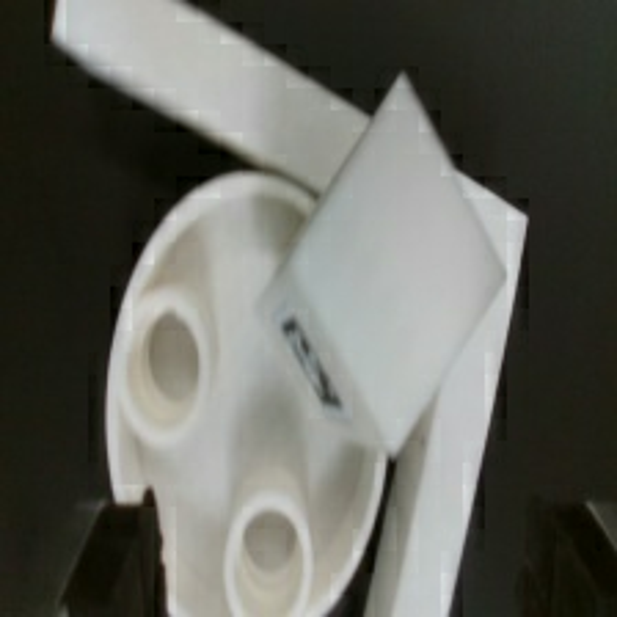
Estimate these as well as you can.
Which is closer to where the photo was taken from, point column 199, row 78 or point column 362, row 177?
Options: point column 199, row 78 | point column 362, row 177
point column 362, row 177
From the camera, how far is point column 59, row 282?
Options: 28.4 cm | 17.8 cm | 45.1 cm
17.8 cm
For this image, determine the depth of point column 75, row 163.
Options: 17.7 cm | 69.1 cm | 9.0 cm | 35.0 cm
17.7 cm
